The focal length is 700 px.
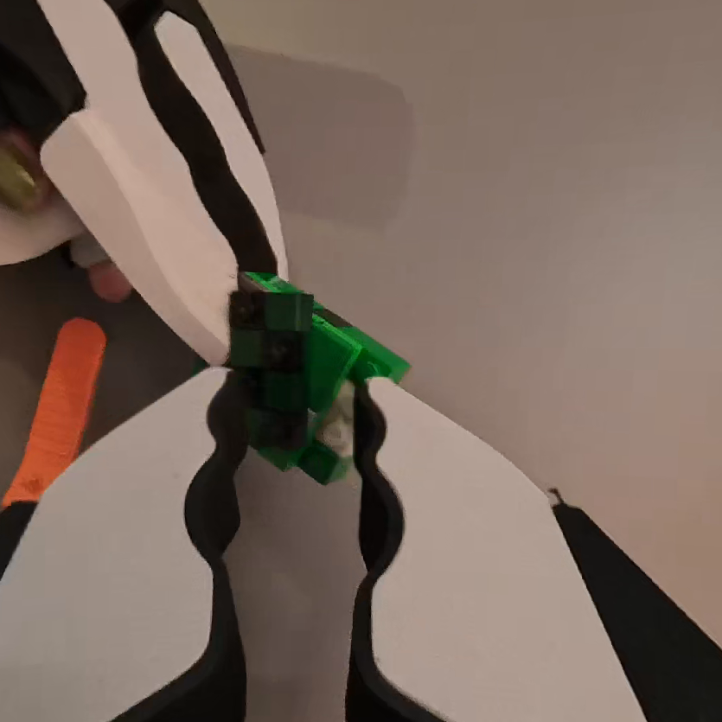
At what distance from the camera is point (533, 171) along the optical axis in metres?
0.245

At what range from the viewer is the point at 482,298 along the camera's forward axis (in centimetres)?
23.5

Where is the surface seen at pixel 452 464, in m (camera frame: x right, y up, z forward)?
(0.013, -0.016, 0.102)

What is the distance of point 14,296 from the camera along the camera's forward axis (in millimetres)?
226

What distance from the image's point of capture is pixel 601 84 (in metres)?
0.252

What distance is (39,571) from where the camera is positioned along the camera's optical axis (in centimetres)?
7.7

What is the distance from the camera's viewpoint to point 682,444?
22.9 centimetres

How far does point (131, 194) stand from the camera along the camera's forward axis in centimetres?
13.4

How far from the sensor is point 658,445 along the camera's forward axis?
0.228 meters

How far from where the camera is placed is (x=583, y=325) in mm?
235
